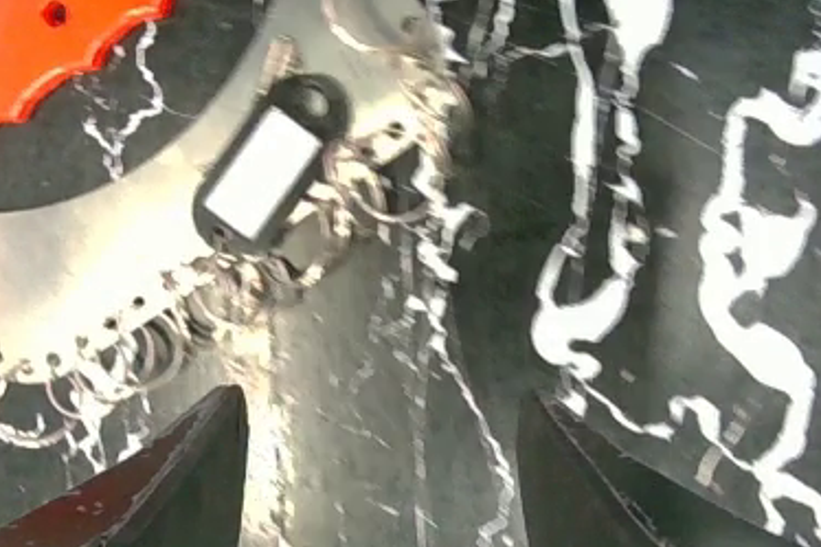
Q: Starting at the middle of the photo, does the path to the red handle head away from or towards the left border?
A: towards
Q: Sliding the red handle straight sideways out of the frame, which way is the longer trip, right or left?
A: right
